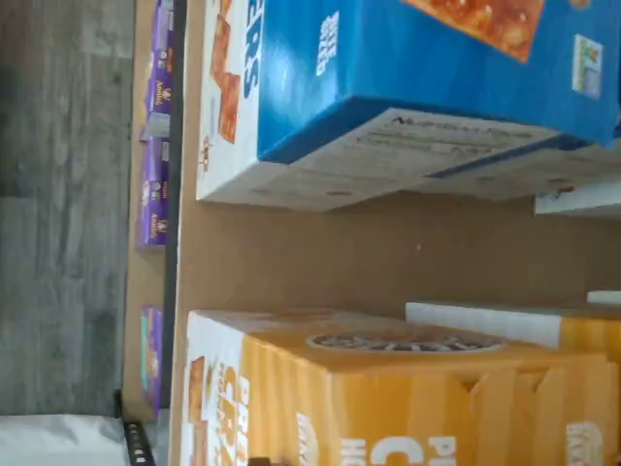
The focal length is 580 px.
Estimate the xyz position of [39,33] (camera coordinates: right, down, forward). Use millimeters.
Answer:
(-457, -343, 963)

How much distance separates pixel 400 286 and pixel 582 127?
227 millimetres

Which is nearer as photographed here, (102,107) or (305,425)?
(305,425)

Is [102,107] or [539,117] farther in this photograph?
[102,107]

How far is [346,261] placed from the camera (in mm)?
345

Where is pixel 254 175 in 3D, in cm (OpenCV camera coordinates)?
(-2.4, -2.6, 22.3)

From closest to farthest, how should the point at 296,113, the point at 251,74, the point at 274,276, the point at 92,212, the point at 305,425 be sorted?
the point at 305,425 → the point at 296,113 → the point at 251,74 → the point at 274,276 → the point at 92,212

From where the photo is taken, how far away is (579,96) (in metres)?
0.137

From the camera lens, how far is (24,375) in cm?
93.3

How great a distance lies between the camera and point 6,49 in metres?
0.945

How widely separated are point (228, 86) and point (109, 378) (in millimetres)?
846

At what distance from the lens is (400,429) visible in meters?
0.111

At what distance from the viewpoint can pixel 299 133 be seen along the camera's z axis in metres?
0.155

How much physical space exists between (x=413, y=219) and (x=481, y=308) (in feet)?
0.290

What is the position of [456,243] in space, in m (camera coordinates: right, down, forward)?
(0.088, 0.000, 0.373)

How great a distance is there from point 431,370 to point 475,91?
59mm

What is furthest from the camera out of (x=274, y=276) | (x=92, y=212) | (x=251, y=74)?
(x=92, y=212)

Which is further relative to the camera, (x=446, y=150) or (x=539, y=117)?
(x=446, y=150)

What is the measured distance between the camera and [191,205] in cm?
31.7

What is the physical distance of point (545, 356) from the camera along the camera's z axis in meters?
0.125

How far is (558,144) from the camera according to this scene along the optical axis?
0.505 feet

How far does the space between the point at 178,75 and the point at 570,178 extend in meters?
0.234

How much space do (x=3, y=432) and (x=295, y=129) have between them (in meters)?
0.898
